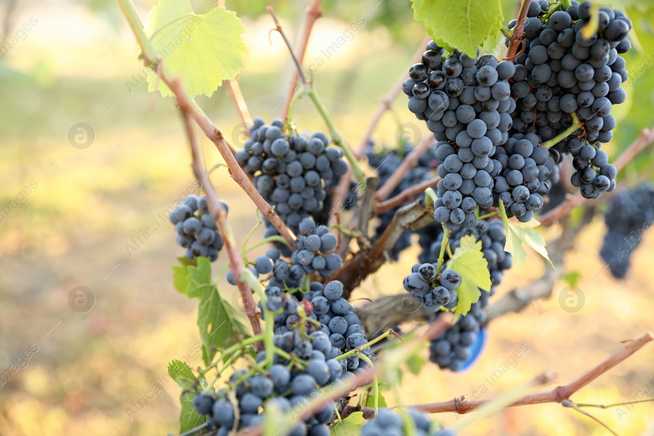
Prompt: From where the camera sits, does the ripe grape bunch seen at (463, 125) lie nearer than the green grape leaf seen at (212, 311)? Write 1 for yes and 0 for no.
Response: 1

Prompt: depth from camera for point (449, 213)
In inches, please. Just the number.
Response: 17.5

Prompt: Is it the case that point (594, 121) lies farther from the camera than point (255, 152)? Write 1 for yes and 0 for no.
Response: 0

